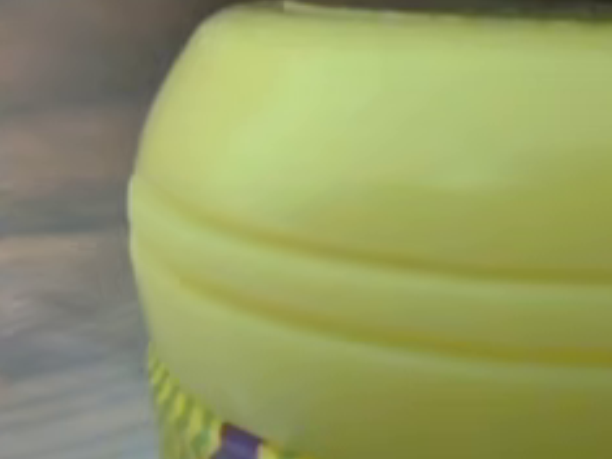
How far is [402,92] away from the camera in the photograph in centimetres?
6.3

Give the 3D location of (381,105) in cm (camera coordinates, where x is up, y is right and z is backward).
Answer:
(0.9, 0.6, -6.3)

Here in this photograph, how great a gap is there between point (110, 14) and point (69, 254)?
3.0 centimetres

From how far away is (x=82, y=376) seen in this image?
12.0 centimetres

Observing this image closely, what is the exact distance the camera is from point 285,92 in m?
0.068

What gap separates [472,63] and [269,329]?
2.4 cm

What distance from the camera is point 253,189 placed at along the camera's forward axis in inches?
2.61

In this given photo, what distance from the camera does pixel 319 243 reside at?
62mm

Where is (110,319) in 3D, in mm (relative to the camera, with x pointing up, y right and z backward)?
(-12, -24, -116)

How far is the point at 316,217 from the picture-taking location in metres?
0.062

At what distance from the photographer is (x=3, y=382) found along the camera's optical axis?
12.3cm

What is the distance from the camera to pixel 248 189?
6.7 cm

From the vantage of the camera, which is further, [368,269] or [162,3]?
[162,3]

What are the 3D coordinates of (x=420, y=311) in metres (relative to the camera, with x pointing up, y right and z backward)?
(-0.006, 0.008, -0.058)

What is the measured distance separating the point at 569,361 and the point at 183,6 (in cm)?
6.5

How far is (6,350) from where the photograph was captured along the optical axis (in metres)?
0.122
